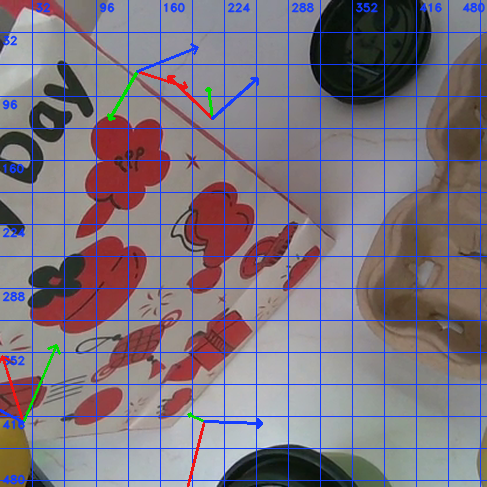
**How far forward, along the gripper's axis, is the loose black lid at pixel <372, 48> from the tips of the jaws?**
33.0 cm

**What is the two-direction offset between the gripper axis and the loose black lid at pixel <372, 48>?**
Right by 9.3 cm / up by 7.4 cm

